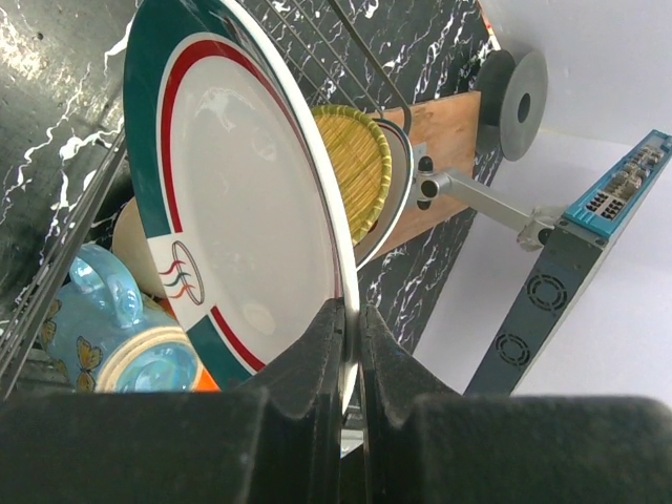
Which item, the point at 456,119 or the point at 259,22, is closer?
the point at 259,22

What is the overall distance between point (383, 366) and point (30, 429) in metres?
0.064

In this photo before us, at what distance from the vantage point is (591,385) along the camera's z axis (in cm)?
77.2

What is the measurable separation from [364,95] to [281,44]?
0.502 ft

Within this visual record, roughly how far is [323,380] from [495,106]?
0.882 metres

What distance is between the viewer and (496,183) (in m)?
0.997

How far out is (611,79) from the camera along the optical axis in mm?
760

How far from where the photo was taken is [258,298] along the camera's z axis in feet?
0.658

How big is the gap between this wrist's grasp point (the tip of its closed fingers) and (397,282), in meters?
0.677

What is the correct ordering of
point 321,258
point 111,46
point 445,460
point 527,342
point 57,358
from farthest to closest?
point 527,342, point 111,46, point 57,358, point 321,258, point 445,460

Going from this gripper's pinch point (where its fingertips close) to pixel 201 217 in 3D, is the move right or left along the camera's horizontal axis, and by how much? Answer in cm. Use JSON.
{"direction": "left", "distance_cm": 6.6}

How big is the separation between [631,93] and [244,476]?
94.7 centimetres

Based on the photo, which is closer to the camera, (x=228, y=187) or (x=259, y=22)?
(x=228, y=187)

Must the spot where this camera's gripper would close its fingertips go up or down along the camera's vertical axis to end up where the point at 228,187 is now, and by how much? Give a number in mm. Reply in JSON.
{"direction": "up", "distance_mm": 46}

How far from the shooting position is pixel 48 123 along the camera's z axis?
36.1 cm

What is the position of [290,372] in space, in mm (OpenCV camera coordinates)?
(-9, 23, 86)

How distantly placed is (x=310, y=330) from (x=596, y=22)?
78.7 centimetres

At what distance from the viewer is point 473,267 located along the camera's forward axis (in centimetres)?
96.4

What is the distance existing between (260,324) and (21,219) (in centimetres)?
27.4

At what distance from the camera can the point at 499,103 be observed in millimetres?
847

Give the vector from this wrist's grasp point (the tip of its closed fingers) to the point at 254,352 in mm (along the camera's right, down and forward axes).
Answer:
(-43, 28, 66)

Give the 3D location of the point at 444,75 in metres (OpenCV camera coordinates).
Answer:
(0.177, -0.286, 0.728)

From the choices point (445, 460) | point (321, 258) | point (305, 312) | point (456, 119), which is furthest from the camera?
point (456, 119)

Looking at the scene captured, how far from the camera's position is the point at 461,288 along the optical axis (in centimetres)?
96.0

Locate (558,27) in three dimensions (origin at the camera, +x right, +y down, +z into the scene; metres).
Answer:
(0.366, -0.369, 0.727)

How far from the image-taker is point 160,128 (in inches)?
8.02
